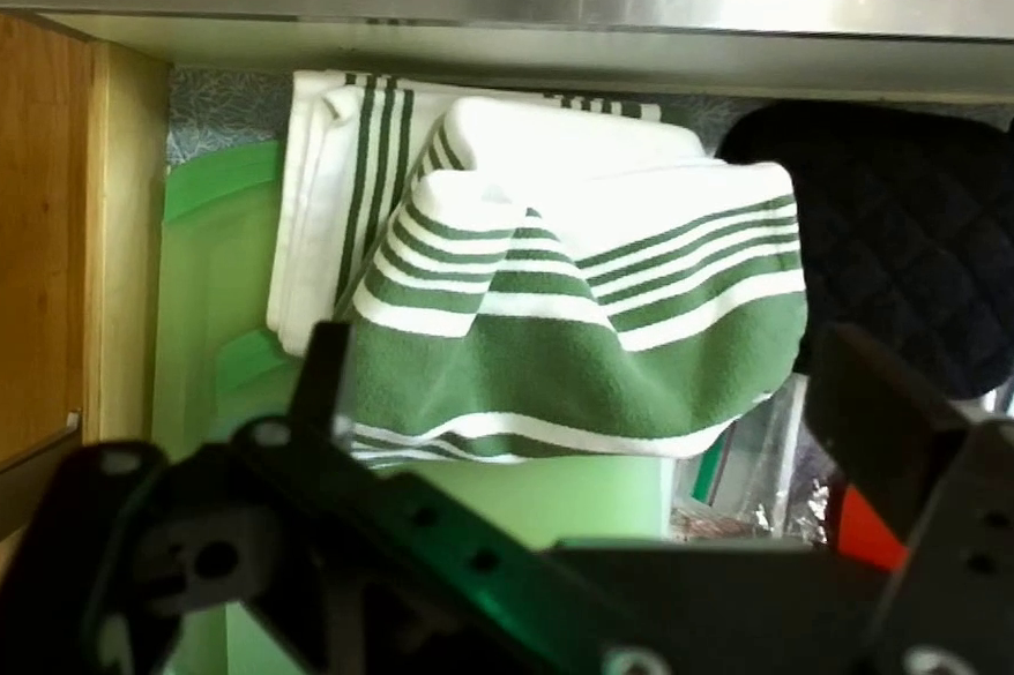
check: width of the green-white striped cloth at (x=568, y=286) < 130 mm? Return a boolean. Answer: False
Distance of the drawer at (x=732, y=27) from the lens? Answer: 360 mm.
